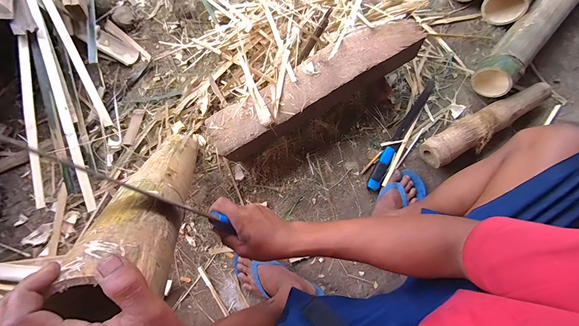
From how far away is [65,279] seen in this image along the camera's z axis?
0.198 meters

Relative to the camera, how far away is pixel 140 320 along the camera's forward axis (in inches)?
7.65

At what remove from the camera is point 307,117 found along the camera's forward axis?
0.788 meters

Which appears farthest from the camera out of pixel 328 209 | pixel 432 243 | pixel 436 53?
pixel 436 53

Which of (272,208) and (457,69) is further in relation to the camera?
(457,69)

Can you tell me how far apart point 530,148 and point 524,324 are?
1.013 feet

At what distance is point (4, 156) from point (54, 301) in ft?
3.193

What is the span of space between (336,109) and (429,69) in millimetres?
328

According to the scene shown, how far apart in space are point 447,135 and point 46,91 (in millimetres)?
1131

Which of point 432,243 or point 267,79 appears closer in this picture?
point 432,243

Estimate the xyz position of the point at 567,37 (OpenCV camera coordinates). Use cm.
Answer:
(92.6, -41.6, 89.2)

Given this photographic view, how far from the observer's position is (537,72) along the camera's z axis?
34.63 inches

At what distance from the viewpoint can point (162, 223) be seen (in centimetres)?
31.4

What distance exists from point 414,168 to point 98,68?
3.418 feet

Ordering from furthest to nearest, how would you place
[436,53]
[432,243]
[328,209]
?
[436,53]
[328,209]
[432,243]

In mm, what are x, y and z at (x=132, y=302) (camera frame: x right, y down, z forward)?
(-114, 101, 195)

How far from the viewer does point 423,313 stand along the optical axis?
356mm

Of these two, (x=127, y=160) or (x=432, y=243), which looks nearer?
(x=432, y=243)

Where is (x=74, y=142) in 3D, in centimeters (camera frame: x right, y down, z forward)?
(-59.6, -5.6, 74.3)

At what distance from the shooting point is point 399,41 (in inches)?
25.55

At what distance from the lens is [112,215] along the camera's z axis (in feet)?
0.949

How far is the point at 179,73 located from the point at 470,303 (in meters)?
0.899

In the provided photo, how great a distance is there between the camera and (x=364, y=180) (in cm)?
77.7
